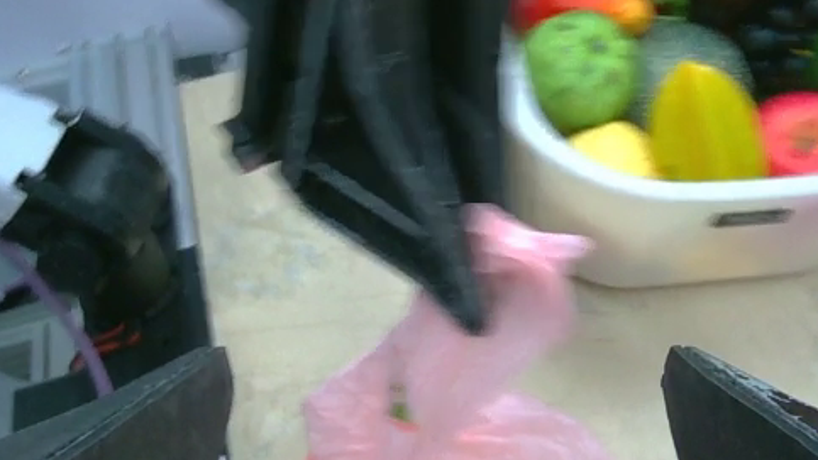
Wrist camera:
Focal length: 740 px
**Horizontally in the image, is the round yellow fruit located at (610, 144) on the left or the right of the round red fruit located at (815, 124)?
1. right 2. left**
2

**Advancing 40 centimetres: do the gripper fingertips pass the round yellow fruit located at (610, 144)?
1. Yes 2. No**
1

